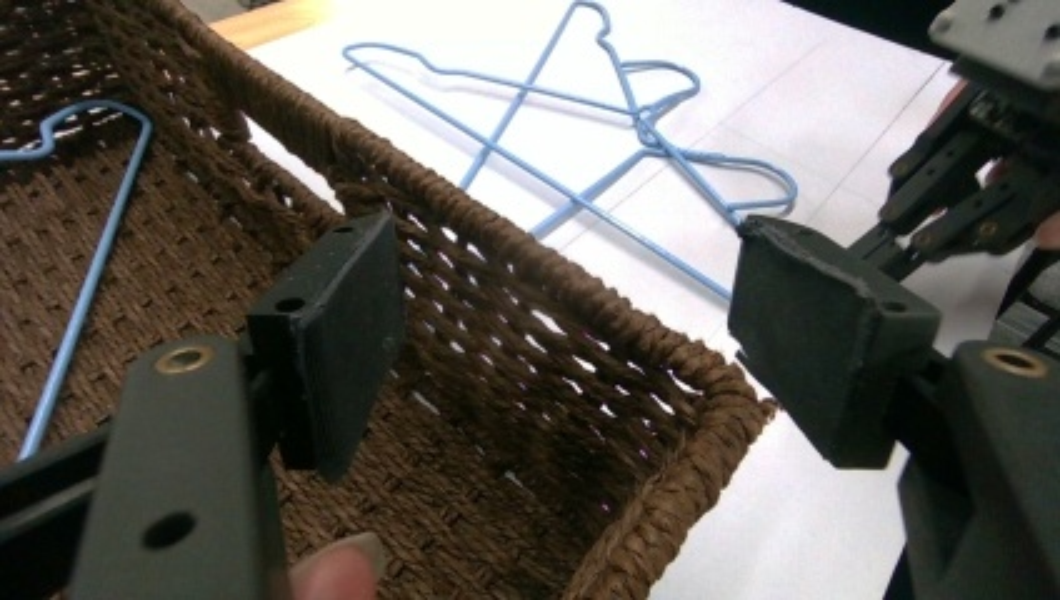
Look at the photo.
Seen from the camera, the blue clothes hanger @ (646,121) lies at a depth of 15 inches.
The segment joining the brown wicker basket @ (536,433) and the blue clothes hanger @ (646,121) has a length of 11 inches.
